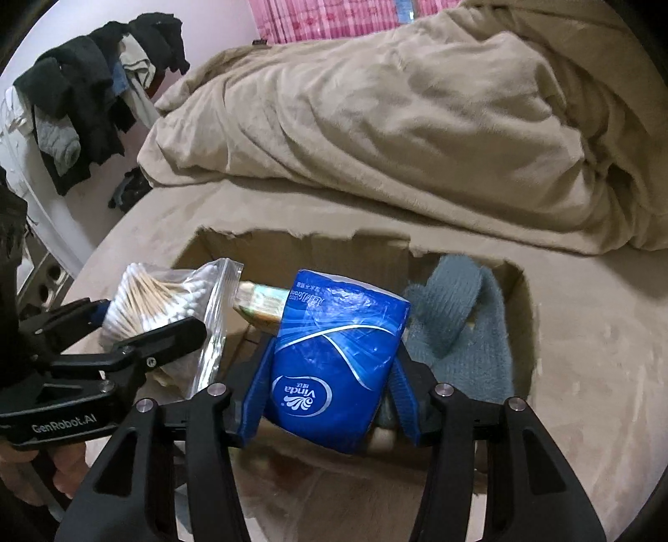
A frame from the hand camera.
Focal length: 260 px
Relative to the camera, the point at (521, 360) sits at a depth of 9.8 centimeters.
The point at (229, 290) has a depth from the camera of 14.9 centimeters.
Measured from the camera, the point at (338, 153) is 26.6 centimeters away.
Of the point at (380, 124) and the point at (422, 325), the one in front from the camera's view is the point at (422, 325).
